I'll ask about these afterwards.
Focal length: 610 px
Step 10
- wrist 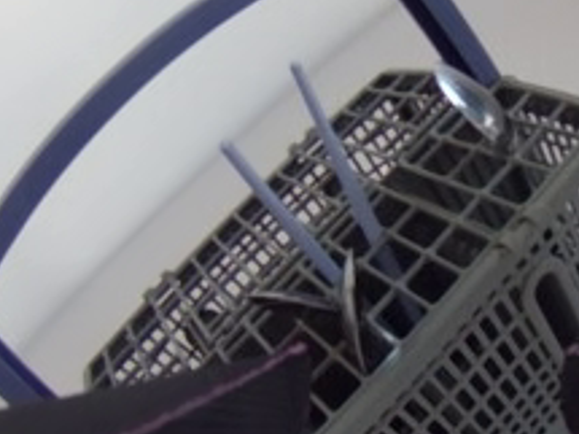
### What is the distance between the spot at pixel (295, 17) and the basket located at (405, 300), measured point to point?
568 mm.

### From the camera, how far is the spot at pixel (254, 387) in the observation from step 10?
85 mm.

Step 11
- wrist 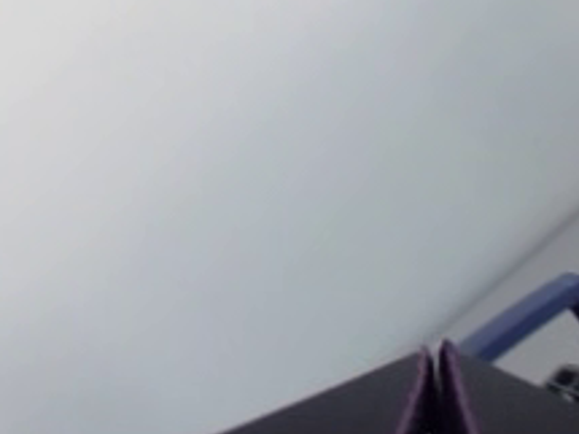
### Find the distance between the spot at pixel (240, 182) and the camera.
703 mm.

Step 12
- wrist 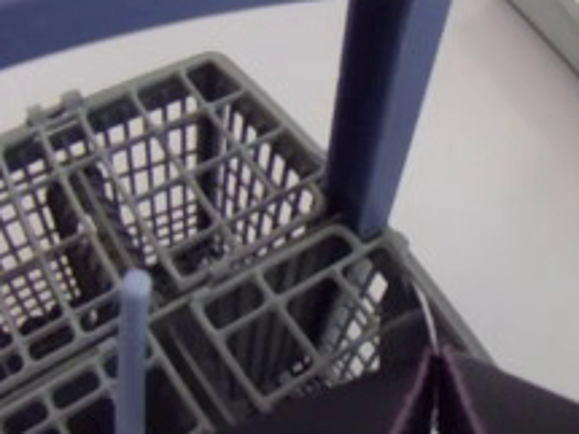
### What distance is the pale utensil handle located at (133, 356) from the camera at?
85 mm.

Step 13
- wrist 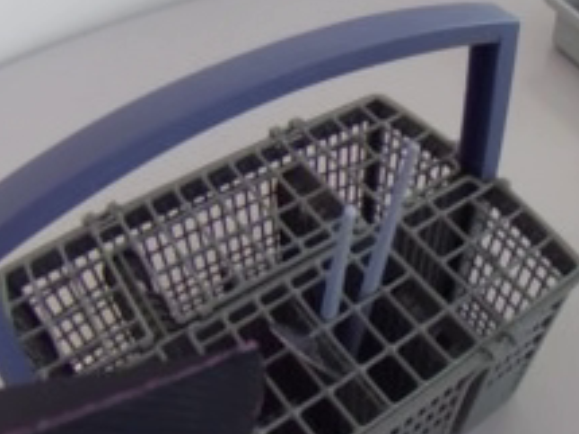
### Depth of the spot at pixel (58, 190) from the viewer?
148 mm.

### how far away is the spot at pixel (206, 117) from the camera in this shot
163 mm.

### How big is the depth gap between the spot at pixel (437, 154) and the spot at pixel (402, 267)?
56 mm.

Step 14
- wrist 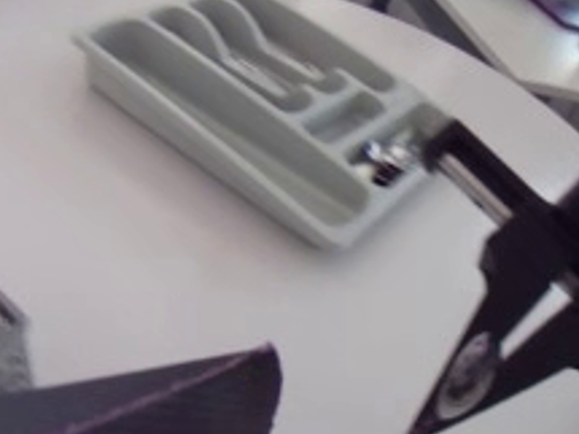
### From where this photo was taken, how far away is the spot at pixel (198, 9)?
707 mm.

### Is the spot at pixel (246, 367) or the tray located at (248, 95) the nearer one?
The spot at pixel (246, 367).

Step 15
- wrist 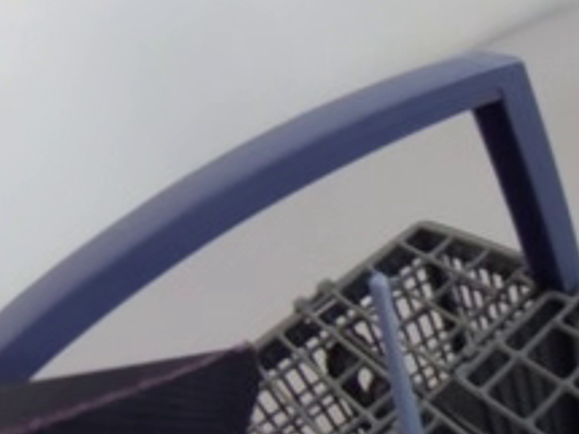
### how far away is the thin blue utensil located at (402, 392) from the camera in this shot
134 mm.

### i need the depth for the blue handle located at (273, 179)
123 mm.

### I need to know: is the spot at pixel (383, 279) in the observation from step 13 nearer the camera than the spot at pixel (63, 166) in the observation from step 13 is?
No.

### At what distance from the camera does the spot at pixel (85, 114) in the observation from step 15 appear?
568 mm.

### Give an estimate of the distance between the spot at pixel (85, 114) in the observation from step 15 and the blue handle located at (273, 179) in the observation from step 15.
496 mm.

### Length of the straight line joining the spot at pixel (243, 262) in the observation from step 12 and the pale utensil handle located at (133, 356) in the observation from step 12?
67 mm.

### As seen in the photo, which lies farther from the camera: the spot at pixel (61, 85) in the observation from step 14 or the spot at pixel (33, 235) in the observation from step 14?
The spot at pixel (61, 85) in the observation from step 14.

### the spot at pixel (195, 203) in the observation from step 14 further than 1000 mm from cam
No.

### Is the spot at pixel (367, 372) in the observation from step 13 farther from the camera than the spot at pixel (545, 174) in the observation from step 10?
Yes.

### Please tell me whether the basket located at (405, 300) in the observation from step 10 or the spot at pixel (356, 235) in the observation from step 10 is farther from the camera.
The spot at pixel (356, 235) in the observation from step 10.

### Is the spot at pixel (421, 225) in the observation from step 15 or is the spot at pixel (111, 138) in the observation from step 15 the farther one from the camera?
The spot at pixel (111, 138) in the observation from step 15.

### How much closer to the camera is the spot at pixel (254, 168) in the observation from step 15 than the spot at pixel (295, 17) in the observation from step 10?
570 mm.

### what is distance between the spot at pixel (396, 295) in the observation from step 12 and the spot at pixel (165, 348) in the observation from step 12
60 mm.

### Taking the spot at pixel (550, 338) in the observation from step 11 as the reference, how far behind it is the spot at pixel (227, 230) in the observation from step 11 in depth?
141 mm.

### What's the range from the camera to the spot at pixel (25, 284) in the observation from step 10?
669 mm.

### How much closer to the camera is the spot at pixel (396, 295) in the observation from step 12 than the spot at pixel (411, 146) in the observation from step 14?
500 mm.

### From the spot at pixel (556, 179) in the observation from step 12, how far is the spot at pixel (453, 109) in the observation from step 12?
77 mm.

